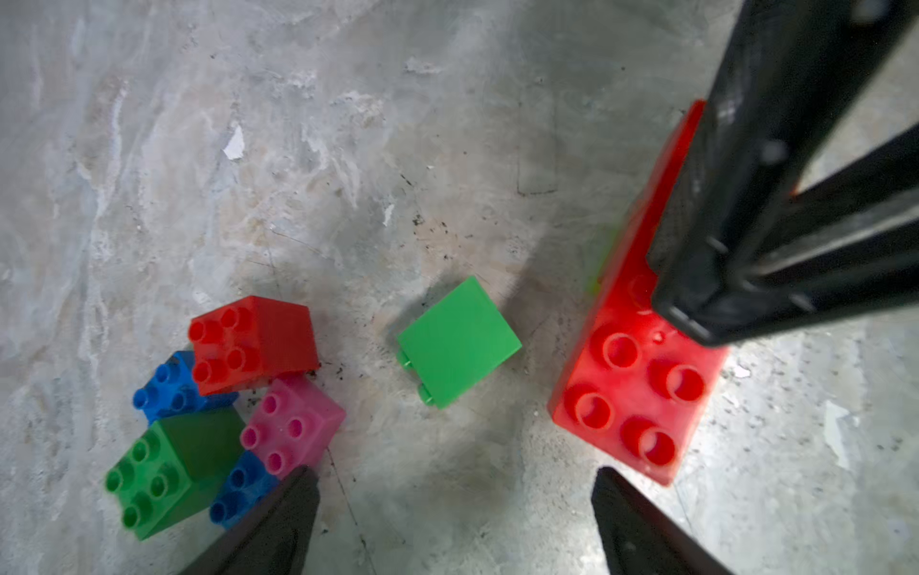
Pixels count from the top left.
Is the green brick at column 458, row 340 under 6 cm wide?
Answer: Yes.
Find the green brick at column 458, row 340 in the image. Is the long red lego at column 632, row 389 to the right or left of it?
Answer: Right.
